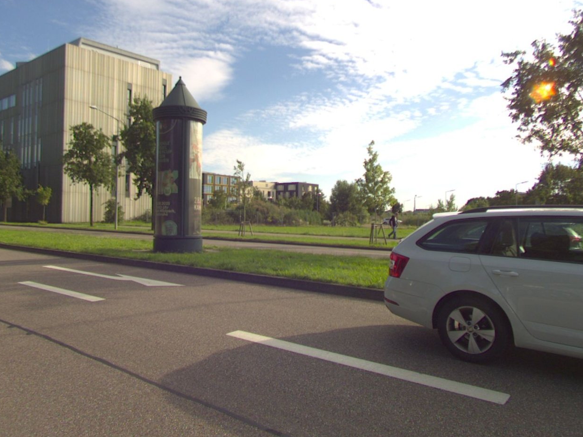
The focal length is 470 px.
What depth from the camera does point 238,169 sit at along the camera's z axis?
30256mm

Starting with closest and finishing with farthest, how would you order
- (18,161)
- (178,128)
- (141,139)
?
(178,128)
(141,139)
(18,161)

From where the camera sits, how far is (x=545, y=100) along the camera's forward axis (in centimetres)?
1937

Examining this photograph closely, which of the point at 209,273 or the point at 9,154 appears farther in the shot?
the point at 9,154

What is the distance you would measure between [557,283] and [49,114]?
69898mm

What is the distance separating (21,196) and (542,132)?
56995mm

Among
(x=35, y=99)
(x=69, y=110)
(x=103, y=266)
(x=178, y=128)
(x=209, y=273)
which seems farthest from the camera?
(x=35, y=99)

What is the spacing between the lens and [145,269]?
11395mm

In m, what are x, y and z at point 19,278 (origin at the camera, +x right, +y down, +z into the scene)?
(-5.88, 1.26, 9.71)

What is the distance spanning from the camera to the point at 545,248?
4858 millimetres

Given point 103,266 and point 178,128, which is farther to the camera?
point 178,128

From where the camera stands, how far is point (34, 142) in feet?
214

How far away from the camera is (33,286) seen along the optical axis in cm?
879

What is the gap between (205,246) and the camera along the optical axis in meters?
16.6

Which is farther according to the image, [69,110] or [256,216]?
[256,216]

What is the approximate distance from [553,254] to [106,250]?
41.4ft

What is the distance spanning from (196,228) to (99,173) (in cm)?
3062

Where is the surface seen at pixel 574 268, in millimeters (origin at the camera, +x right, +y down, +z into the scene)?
(2355, 404, 4152)

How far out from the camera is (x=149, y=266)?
11408 millimetres

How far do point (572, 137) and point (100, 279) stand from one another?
65.7 feet

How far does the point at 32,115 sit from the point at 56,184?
12937mm

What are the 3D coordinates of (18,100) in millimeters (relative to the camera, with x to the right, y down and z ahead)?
(-42231, -17730, 68724)

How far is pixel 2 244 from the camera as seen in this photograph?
17.4 metres
